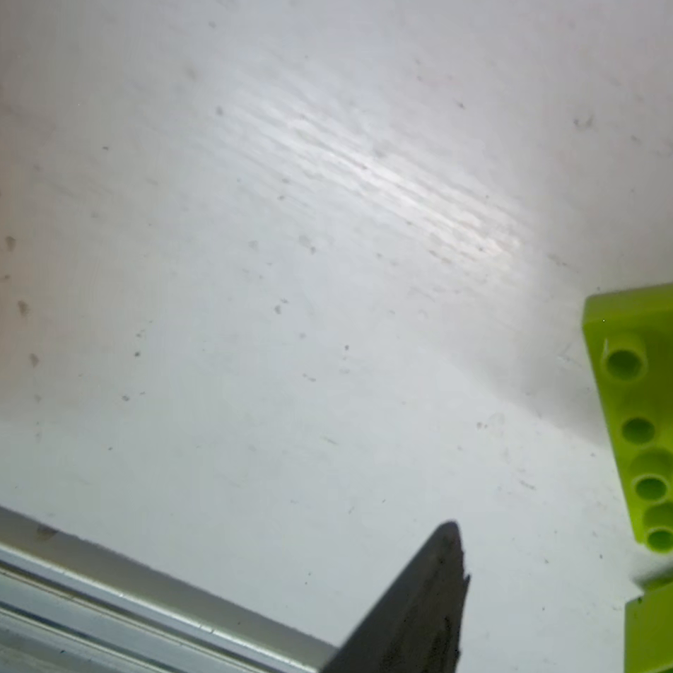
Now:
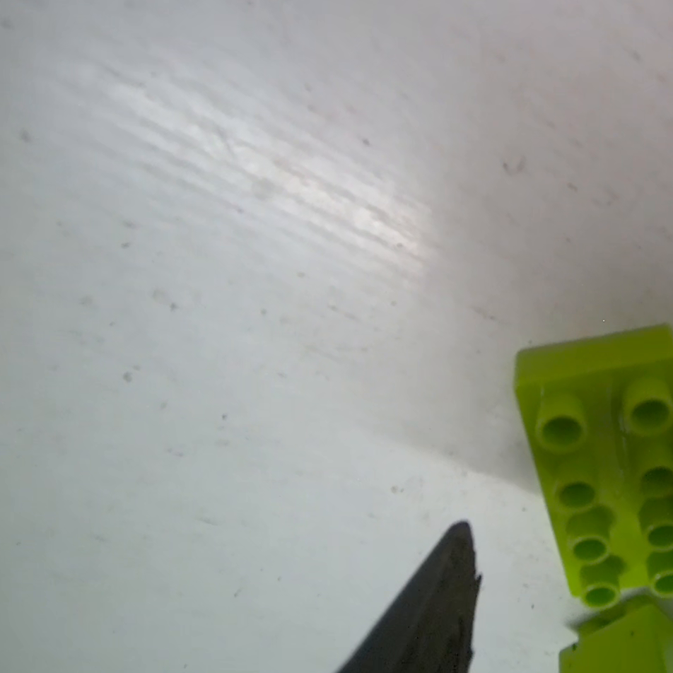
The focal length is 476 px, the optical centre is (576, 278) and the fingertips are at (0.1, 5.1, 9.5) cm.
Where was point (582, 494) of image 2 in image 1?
[644, 432]
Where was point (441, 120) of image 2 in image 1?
[522, 83]
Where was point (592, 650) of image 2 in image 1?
[657, 606]
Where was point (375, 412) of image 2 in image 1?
[464, 350]
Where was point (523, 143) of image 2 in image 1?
[592, 100]
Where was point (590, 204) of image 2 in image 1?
[652, 156]
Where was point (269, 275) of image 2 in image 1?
[384, 223]
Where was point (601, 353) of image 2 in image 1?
[663, 297]
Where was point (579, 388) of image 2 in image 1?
[640, 326]
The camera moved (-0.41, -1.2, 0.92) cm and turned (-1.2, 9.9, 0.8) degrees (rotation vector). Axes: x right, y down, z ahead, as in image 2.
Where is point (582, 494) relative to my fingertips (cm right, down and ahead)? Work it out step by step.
Same point in image 1: (644, 432)
Lens distortion: small
With the camera's turn undone = (644, 432) rotated by (1.2, -9.9, -0.8) degrees = (563, 419)
Disparity in y = 419 - 494 = -75 px
Pixels from centre = 419 - 278 = 141 px
Depth = (focal length * move down - pixels from centre * move ahead) / disparity = (476 * (-1.2) - 141 * 0.92) / (-75) = (-571.2 - 129.72) / (-75) = -700.92 / (-75) = 9.3 cm
Right of the camera ≈ 0.1 cm
Down from the camera ≈ 4.0 cm
From the fingertips = (right, down, depth) - fingertips = (0.1, 4.0, 9.3) - (0.1, 5.1, 9.5) = (0.0, -1.1, -0.2) cm
Between the fingers? maybe
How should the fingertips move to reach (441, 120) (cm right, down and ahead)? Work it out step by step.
Same point in image 1: (522, 83)
Lens distortion: small, but non-square pixels can throw off triangulation
Depth by eye ≈ 7.6 cm
Right of the camera ≈ -2.1 cm
Down from the camera ≈ -2.3 cm
From the fingertips = (right, down, depth) - fingertips = (-2.1, -2.3, 7.6) - (0.1, 5.1, 9.5) = (-2.2, -7.4, -1.9) cm
Between the fingers? no
